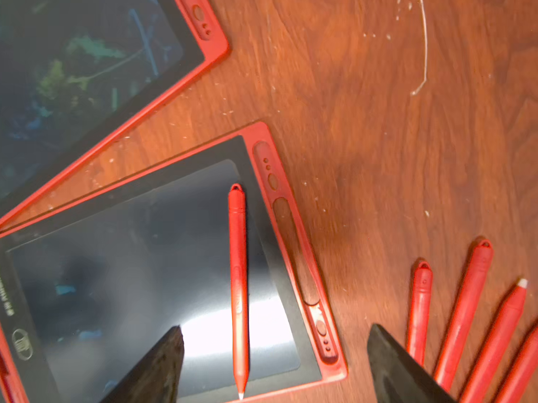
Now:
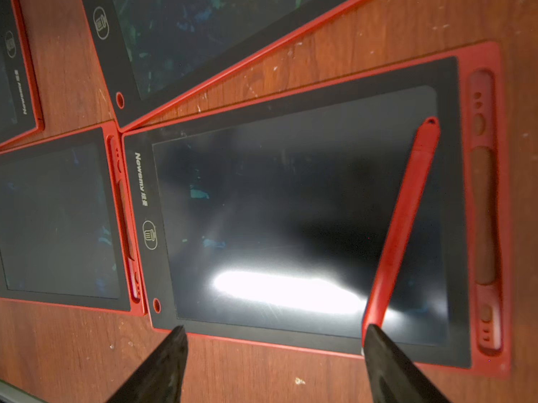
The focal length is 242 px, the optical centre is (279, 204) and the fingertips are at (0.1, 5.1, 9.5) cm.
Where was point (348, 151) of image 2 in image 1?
[185, 221]
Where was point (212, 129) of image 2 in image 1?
[64, 225]
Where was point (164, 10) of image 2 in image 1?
out of view
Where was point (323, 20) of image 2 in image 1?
[139, 117]
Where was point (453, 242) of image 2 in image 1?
[280, 278]
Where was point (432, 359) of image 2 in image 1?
[295, 382]
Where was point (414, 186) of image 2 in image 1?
[238, 241]
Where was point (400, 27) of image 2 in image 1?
[200, 116]
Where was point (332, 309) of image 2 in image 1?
[208, 364]
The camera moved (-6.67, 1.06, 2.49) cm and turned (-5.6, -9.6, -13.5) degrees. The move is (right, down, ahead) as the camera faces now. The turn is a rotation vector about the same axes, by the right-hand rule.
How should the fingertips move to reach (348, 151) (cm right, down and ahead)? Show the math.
Same point in image 1: (185, 221)
Lens distortion: small
With the camera's turn undone = (185, 221) rotated by (5.6, 9.6, 13.5) degrees = (230, 180)
Parallax in x = 230 − 348 = -118 px
Pixels from centre = 230 − 279 = -49 px
Depth = (focal length × move right − pixels from centre × move ahead) / parallax = (242 × (-6.67) − (-49) × 2.49) / (-118) = (-1614.14 − (-122.01)) / (-118) = -1492.13 / (-118) = 12.6 cm
Right of the camera ≈ 3.6 cm
Down from the camera ≈ -2.6 cm
From the fingertips = (right, down, depth) − fingertips = (3.6, -2.6, 12.6) − (0.1, 5.1, 9.5) = (3.5, -7.7, 3.1) cm
Would closing now pinch that exact spot? no
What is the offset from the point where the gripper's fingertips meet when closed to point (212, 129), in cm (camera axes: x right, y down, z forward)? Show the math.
Same point in image 1: (64, 225)
Lens distortion: small
With the camera's turn undone = (64, 225) rotated by (5.6, 9.6, 13.5) degrees = (130, 160)
Parallax in x = 130 − 212 = -82 px
Pixels from centre = 130 − 279 = -149 px
Depth = (focal length × move right − pixels from centre × move ahead) / parallax = (242 × (-6.67) − (-149) × 2.49) / (-82) = (-1614.14 − (-371.01)) / (-82) = -1243.13 / (-82) = 15.2 cm
Right of the camera ≈ -4.2 cm
Down from the camera ≈ -4.3 cm
From the fingertips = (right, down, depth) − fingertips = (-4.2, -4.3, 15.2) − (0.1, 5.1, 9.5) = (-4.3, -9.4, 5.7) cm
Would closing now pinch that exact spot? no
